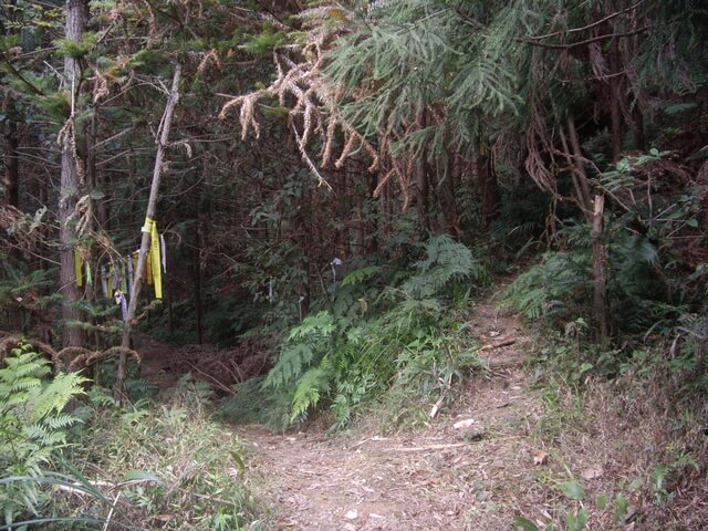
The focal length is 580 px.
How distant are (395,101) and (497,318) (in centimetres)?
276

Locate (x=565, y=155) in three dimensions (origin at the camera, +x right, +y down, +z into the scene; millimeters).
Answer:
(2128, -1105, 5824)

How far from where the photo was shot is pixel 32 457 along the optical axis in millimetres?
3566

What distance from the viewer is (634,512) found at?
132 inches

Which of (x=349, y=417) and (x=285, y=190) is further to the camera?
(x=285, y=190)

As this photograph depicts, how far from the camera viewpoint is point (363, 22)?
4879mm

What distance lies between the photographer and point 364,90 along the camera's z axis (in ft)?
17.9

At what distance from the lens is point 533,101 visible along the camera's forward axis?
18.2 feet

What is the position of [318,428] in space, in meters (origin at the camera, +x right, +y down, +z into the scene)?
(-0.37, 1.68, 5.99)

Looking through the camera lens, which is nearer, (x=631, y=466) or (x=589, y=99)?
(x=631, y=466)

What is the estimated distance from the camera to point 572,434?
419 centimetres

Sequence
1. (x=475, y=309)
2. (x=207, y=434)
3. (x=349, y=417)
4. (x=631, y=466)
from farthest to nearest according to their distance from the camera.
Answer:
(x=475, y=309)
(x=349, y=417)
(x=207, y=434)
(x=631, y=466)

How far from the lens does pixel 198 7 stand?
6203 mm

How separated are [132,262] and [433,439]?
3.40 meters

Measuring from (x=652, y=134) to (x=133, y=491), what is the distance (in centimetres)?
745

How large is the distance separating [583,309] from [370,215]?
346 centimetres

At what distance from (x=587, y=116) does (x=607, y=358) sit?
5080 millimetres

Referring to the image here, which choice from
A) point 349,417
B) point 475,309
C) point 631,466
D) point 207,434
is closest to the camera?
point 631,466

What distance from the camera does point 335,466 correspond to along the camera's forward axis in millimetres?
4887

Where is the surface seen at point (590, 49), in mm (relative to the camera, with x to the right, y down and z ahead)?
(2418, -2214, 5938)

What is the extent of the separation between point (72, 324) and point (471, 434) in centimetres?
358

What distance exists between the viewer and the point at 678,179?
222 inches

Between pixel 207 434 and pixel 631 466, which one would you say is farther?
pixel 207 434
